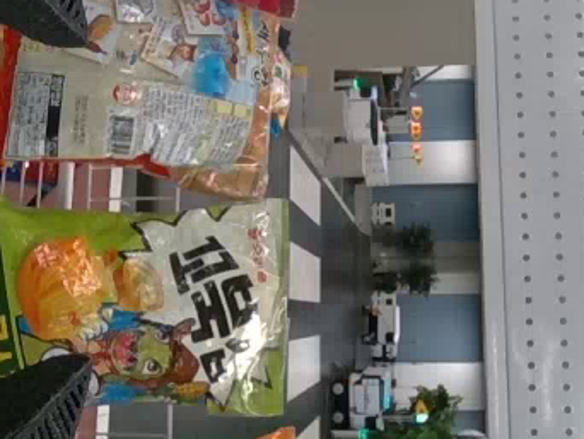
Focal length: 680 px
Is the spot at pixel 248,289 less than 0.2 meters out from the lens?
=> no
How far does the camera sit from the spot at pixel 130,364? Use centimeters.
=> Around 46.2 centimeters.
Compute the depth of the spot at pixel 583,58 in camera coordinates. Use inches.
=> 19.8 inches.
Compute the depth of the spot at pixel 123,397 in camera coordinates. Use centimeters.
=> Its depth is about 47.1 centimeters.
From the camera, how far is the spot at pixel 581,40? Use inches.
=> The depth is 19.9 inches.
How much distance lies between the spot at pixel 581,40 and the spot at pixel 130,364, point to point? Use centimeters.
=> My estimate is 41.1 centimeters.
